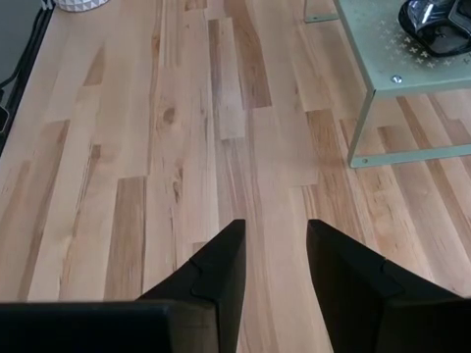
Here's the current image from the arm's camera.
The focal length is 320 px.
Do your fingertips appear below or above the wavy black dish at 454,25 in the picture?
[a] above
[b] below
b
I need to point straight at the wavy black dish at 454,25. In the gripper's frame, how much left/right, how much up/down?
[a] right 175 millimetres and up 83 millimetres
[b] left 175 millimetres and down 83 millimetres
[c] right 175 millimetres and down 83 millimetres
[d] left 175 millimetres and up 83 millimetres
a
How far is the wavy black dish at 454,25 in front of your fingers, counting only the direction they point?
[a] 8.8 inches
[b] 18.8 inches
a
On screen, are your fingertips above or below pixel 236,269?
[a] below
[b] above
b
